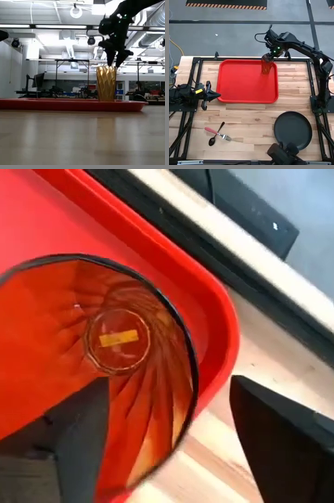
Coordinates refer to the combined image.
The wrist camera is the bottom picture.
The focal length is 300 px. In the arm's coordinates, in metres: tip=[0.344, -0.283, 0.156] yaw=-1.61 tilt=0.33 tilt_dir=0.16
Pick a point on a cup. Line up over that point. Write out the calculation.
Cup: at (79, 358)
Where the gripper would land: (168, 349)
Gap right in the picture ≈ -0.080 m
Gap up in the picture ≈ -0.008 m
Picture right, in the arm's axes = (cos(yaw), sin(yaw)) = (cos(-1.61), sin(-1.61)) = (-0.039, -0.999)
Picture up, in the arm's axes = (-sin(yaw), cos(yaw)) = (0.999, -0.039)
Move = gap right · picture right + gap up · picture up = -0.080 · (-0.039, -0.999) + (-0.008) · (0.999, -0.039) = (-0.005, 0.080) m
New position = tip + move = (0.344, -0.283) + (-0.005, 0.080) = (0.339, -0.203) m
Length of the move = √((-0.005)² + 0.080²) = 0.080 m
Lined up already (within 0.02 m)? 0.080 ≥ 0.02, so no
